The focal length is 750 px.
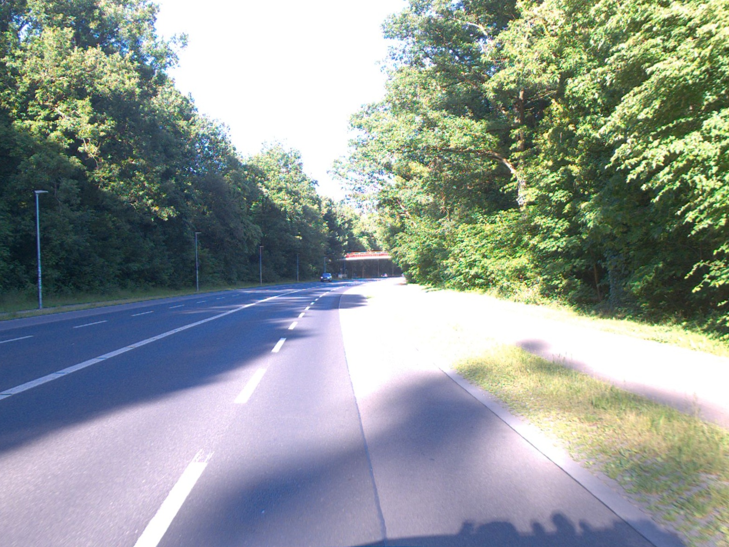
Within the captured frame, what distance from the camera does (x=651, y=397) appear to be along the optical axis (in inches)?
365

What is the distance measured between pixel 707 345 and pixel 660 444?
28.4ft

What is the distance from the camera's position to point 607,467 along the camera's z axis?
6.20m

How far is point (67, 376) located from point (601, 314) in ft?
61.7

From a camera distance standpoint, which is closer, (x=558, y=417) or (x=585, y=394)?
(x=558, y=417)

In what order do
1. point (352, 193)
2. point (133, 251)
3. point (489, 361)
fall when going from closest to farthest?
point (489, 361) → point (133, 251) → point (352, 193)

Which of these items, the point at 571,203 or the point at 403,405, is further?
the point at 571,203

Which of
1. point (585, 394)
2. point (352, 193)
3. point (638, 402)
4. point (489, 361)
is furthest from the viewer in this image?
point (352, 193)

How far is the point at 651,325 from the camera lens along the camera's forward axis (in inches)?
753

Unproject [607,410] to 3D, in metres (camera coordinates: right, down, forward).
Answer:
(2.67, 1.44, 8.32)

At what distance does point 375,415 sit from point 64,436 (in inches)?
125

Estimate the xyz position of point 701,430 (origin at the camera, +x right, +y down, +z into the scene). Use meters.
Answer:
(3.08, 1.37, 6.94)

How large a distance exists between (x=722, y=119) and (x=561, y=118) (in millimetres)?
13174

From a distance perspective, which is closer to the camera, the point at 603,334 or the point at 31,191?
the point at 603,334

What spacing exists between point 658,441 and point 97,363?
9.28 meters

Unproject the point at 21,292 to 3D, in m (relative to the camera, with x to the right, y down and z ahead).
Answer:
(-18.01, 0.94, 38.68)

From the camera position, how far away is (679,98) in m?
13.3

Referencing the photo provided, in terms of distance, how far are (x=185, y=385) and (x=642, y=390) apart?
6.22 meters

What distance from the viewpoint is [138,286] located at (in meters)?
57.8

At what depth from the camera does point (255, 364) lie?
1299 centimetres

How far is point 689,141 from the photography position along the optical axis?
13489mm

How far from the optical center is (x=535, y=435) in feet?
24.6

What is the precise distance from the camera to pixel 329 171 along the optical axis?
257 feet
